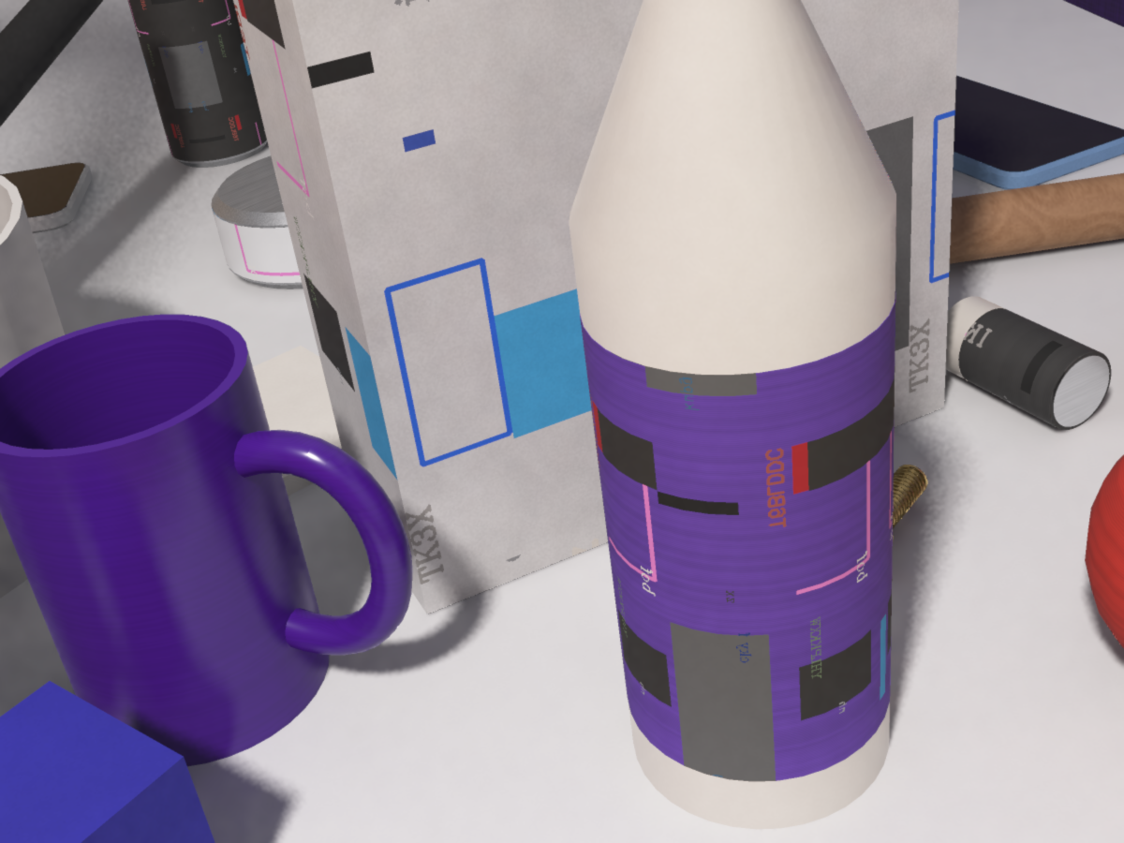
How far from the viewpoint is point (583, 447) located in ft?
1.23

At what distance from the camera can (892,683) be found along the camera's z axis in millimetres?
333

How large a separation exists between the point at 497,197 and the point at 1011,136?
0.35 m

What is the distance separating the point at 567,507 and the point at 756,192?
17.0cm

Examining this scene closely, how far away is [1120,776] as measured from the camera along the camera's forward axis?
0.30 metres

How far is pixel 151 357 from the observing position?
0.35 metres

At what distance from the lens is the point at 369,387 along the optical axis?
13.61 inches

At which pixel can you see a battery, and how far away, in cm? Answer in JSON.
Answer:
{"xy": [1026, 362], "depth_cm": 41.2}

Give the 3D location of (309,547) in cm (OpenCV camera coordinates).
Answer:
(-7.7, 3.8, 41.1)

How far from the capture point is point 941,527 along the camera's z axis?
15.07 inches

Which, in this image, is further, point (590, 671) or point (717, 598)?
point (590, 671)

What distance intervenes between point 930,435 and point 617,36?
0.562 feet

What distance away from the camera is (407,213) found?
0.32m

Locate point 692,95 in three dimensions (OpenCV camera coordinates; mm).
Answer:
(22, -54, 226)

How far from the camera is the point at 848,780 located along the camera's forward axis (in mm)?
298

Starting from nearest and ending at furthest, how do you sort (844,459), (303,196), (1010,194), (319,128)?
(844,459) → (319,128) → (303,196) → (1010,194)

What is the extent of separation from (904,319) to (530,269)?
13.0 cm

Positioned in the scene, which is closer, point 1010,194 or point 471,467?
point 471,467
